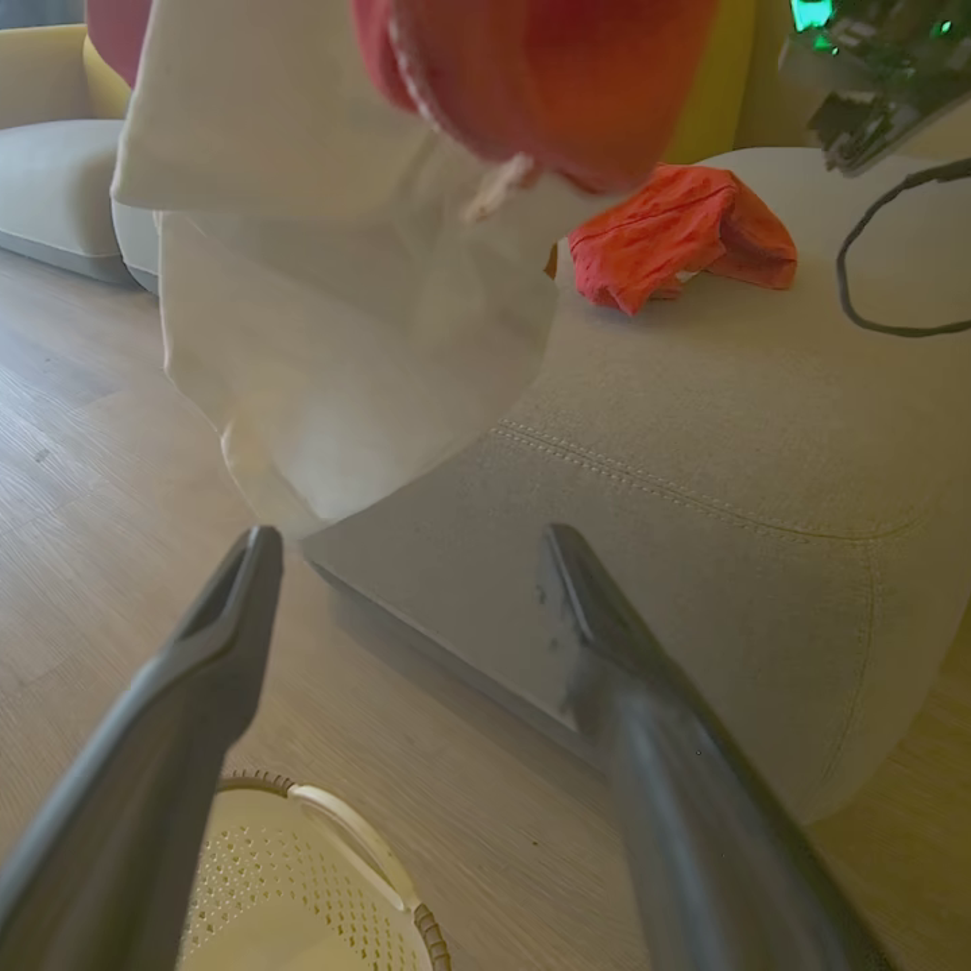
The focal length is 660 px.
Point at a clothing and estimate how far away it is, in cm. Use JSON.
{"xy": [693, 224], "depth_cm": 47.4}
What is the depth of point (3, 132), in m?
1.92
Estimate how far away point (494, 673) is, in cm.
55.3
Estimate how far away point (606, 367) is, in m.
0.46
